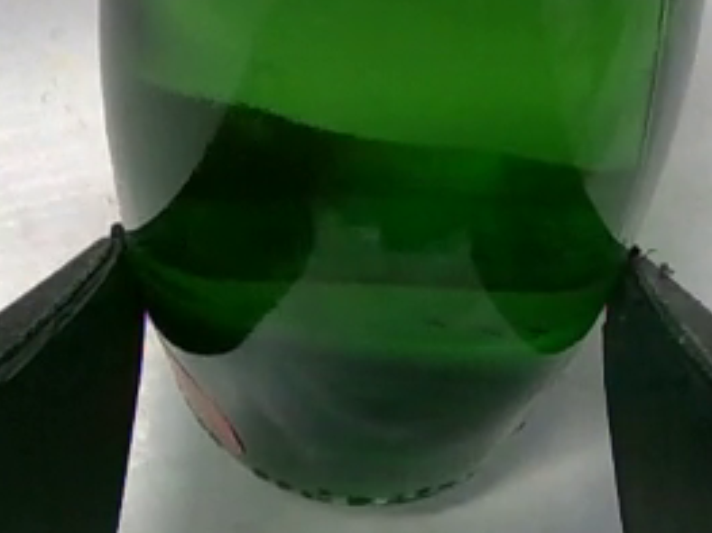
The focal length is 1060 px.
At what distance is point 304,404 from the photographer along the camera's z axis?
12.6 centimetres

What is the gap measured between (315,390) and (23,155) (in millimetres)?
94

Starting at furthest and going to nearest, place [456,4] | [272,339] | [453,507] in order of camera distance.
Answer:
[453,507], [272,339], [456,4]

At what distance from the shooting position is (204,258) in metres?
0.109

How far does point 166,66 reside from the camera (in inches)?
3.69

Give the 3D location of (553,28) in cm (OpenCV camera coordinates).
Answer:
(1.6, -2.0, 8.5)

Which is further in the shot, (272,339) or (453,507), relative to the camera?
(453,507)

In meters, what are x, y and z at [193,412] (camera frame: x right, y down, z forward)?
(-0.027, 0.024, 0.183)

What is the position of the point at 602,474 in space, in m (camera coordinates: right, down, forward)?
(0.043, 0.036, 0.187)

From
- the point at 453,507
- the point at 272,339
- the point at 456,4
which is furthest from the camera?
the point at 453,507

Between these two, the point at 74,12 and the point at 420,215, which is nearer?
the point at 420,215

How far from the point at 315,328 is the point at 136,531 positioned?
0.083 m

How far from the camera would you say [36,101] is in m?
0.194

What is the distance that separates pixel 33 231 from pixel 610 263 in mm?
110

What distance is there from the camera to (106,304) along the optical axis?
12.7 centimetres

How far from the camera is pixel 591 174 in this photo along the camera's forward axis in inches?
3.87

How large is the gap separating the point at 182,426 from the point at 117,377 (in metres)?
0.055

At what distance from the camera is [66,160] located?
0.192 m

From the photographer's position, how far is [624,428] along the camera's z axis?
0.431 ft

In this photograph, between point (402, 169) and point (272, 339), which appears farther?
point (272, 339)

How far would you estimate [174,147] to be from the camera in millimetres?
100

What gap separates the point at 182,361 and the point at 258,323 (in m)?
0.032

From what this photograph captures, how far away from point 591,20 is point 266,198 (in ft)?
0.110
